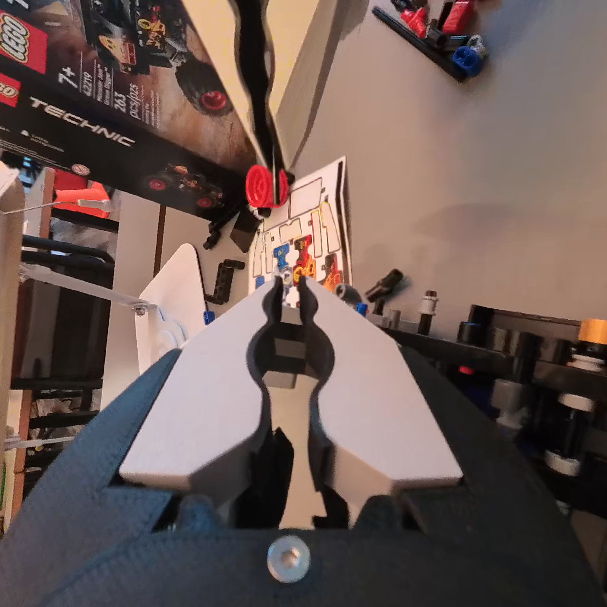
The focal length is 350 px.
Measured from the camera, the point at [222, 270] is 31.8 cm away.
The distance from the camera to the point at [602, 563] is 9.6 cm.
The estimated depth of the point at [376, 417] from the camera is 7.4 cm.
